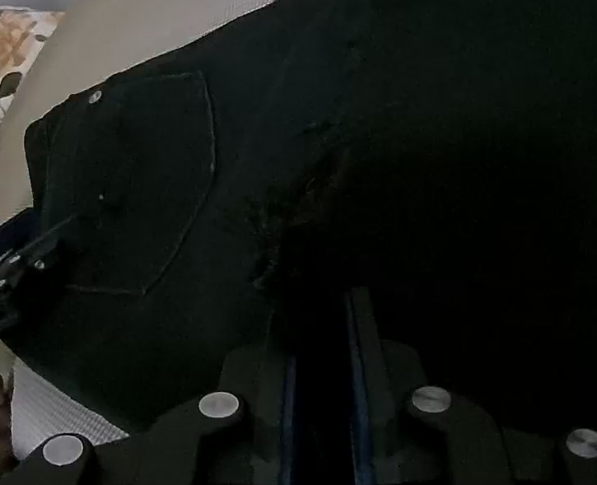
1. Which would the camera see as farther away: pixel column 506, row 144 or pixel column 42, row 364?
pixel column 42, row 364
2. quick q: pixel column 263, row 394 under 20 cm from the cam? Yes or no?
yes
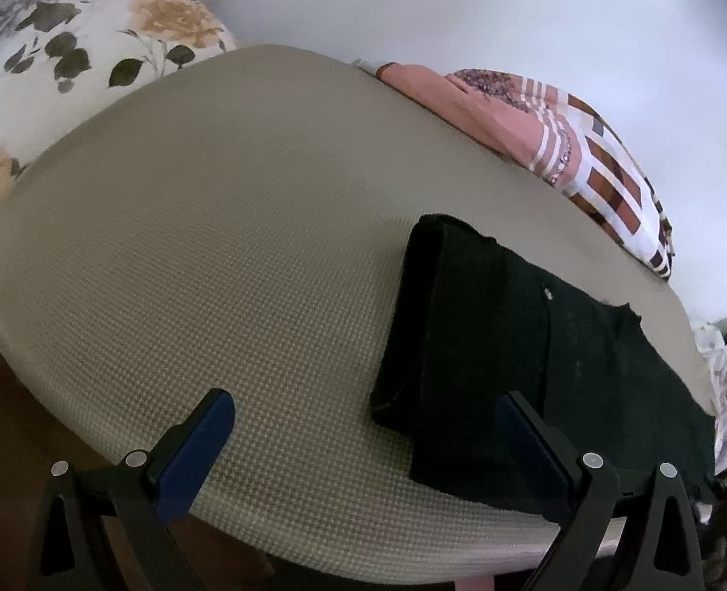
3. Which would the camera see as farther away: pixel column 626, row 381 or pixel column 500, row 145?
pixel column 500, row 145
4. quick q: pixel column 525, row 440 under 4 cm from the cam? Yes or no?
no
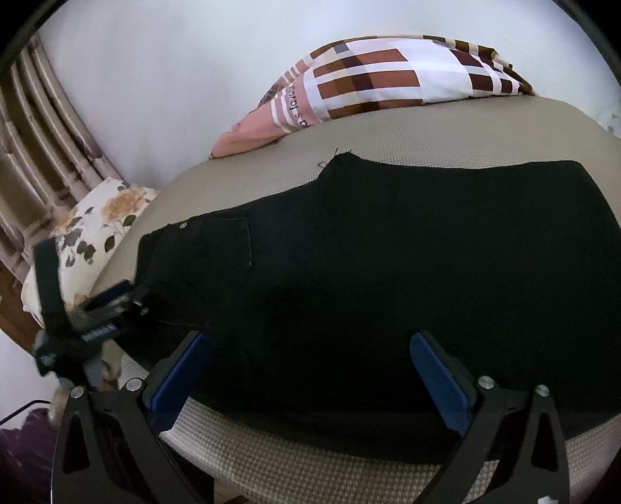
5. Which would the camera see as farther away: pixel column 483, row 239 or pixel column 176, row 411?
pixel column 483, row 239
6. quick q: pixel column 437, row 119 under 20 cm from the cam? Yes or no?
no
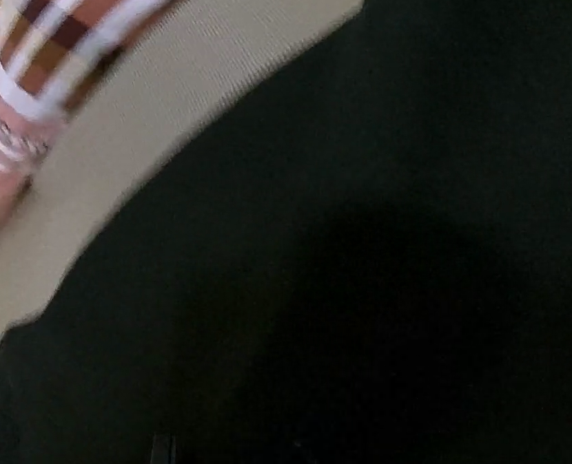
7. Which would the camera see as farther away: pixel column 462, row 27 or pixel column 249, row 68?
pixel column 249, row 68
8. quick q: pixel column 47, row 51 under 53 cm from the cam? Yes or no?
yes
